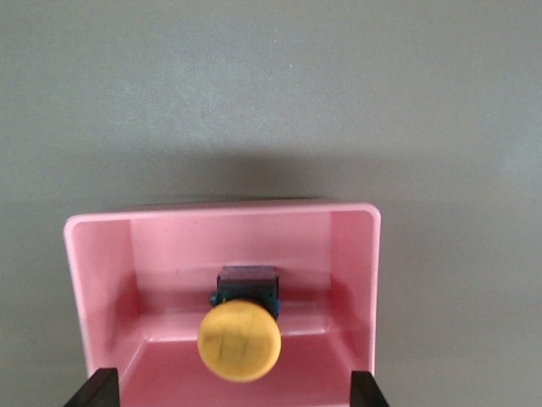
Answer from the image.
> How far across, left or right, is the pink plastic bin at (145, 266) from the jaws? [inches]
2.6 in to the left
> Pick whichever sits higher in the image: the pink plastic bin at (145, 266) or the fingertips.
the pink plastic bin at (145, 266)
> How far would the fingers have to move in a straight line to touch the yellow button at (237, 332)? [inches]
0.9 in
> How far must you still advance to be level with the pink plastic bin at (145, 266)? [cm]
9.5 cm
